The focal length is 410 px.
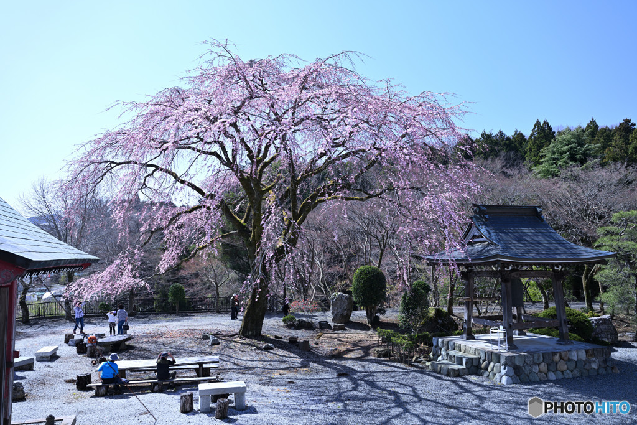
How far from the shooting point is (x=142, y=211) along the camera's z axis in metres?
11.2

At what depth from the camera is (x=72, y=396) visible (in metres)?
7.07

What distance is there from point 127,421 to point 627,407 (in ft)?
25.9

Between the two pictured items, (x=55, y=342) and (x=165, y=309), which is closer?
(x=55, y=342)

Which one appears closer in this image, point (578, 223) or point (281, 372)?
point (281, 372)

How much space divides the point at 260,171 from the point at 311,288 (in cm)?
1013

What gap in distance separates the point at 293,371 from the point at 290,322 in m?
6.55

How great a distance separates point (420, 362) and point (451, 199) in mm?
4524

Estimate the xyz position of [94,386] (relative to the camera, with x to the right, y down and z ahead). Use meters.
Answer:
(-3.94, 3.05, 7.12)

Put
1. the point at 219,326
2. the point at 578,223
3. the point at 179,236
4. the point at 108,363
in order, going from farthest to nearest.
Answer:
the point at 578,223, the point at 219,326, the point at 179,236, the point at 108,363

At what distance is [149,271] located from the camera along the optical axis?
21.2 m

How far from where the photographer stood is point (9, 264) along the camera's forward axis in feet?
9.84

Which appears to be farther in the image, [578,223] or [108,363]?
[578,223]

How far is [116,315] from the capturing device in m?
12.9

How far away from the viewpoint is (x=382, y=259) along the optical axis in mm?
19672

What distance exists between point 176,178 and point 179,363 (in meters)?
4.17

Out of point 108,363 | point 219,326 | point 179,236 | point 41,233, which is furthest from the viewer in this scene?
point 219,326

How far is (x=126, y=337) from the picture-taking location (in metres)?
10.8

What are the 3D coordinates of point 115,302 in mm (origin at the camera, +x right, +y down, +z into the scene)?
(-10013, 4416, 20000)

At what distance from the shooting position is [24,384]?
7602 mm

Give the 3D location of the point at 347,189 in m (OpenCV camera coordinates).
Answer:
(0.75, -0.59, 10.45)

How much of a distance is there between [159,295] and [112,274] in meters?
12.1

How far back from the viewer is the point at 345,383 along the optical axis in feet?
26.8
